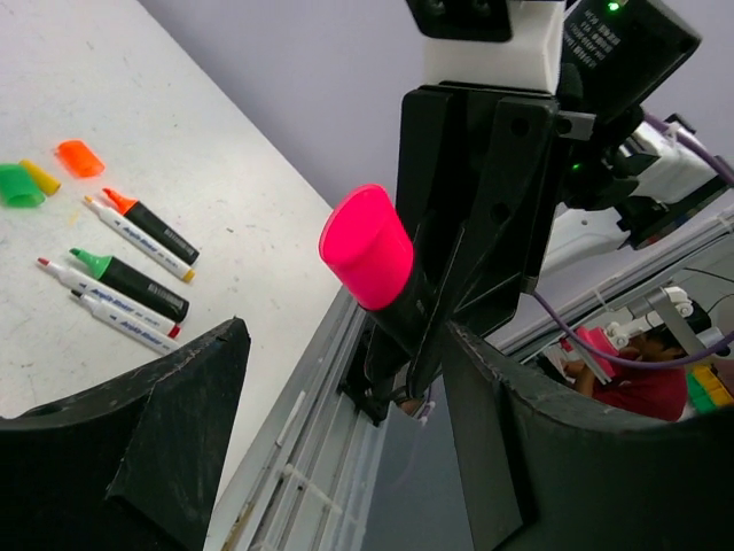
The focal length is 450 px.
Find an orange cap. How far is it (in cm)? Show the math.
Position in the image: (80, 161)
Endpoints: (68, 169), (89, 149)
Apparent size = √((89 − 68)² + (169 − 149)²) = 29 px
Real size ≈ 2.6 cm
Depth = focal length × real size / apparent size = 450 × 2.6 / 29 = 40.3 cm
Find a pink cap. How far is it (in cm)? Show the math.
Position in the image: (365, 246)
Endpoints: (337, 275), (401, 222)
Apparent size = √((401 − 337)² + (275 − 222)²) = 83 px
Real size ≈ 2.4 cm
Depth = focal length × real size / apparent size = 450 × 2.4 / 83 = 13.0 cm
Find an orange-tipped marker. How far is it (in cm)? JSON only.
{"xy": [131, 209], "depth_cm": 40.2}
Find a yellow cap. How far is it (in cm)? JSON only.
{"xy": [44, 180], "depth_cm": 35.8}
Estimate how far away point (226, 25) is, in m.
0.723
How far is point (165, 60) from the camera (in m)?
0.649
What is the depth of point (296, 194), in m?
0.706
